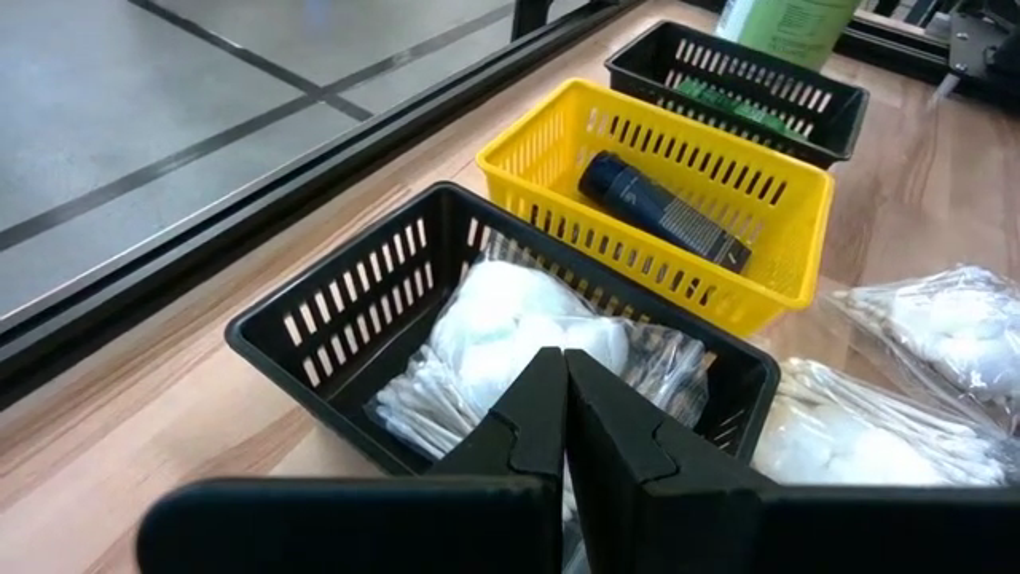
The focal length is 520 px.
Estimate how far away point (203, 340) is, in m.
0.22
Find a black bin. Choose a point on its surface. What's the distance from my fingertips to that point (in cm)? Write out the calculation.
Where the fingertips would meet: pixel (561, 381), depth ≈ 11.0 cm
Black bin: pixel (674, 55), depth ≈ 39.6 cm
Forward = object depth − fingertip depth = 39.6 − 11.0 = 28.6 cm
Right of the fingertips ≈ 11.5 cm
Down from the fingertips ≈ -20.1 cm
Total distance = √(forward² + right² + down²) = √(28.6² + 11.5² + (-20.1)²) = 36.8 cm
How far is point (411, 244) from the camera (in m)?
0.22
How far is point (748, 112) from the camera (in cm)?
36.3
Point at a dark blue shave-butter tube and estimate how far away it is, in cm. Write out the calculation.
Pixel: (635, 200)
Edge pixels: (588, 168), (740, 270)
Apparent span = √((740 − 588)² + (270 − 168)²) = 183 px
Actual span ≈ 10.2 cm
Depth = focal length × actual span / apparent span = 520 × 10.2 / 183 = 29.0 cm
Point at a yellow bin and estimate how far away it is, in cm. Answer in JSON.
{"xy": [762, 193], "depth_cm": 28.2}
